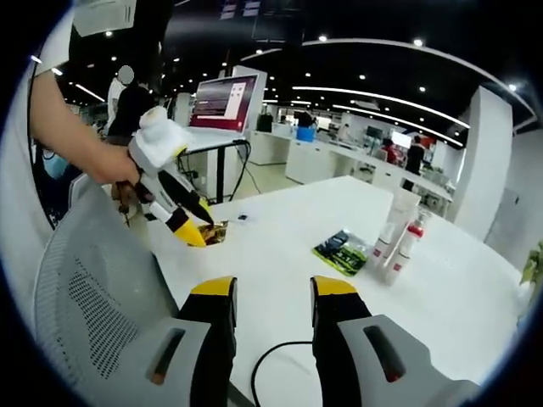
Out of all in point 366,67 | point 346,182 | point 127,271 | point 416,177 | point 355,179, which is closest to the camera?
point 127,271

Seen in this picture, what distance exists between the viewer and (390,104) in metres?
4.19

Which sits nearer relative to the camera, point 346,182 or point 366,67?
point 346,182

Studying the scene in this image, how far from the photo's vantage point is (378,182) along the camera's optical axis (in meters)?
2.09

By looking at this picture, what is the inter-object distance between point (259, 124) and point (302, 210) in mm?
3588

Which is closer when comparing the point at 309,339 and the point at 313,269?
the point at 309,339

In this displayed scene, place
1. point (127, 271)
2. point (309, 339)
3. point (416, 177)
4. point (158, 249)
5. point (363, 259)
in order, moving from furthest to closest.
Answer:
point (416, 177) → point (363, 259) → point (158, 249) → point (127, 271) → point (309, 339)

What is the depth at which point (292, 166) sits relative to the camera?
3.21 m

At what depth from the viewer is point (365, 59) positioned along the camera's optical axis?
2.42m

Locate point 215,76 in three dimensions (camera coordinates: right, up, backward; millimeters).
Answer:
(-1808, 3845, -4410)

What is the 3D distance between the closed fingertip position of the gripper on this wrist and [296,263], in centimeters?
23.0

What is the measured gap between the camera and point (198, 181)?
210.1cm

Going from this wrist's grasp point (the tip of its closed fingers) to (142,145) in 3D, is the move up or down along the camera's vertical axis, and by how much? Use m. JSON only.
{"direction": "up", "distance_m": 0.124}

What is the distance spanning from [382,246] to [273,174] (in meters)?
3.29

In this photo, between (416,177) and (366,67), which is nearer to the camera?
(416,177)

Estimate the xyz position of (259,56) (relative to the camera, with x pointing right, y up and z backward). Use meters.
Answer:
(-0.352, 3.610, -3.429)

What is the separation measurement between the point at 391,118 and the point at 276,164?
14.315ft

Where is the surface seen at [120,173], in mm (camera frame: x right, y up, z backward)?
(-205, 36, -175)

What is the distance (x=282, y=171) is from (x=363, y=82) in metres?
3.37

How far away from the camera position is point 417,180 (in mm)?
1964

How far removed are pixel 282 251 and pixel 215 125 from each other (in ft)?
1.73

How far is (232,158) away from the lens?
2.09m

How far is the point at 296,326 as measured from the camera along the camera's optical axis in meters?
0.21

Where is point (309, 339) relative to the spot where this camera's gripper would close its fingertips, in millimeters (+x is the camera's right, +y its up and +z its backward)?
(39, -141, -65)

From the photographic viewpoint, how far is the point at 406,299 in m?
0.25

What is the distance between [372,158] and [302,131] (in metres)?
1.35

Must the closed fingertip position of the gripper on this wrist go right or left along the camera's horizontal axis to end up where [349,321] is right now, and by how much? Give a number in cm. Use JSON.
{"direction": "right", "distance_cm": 2.1}
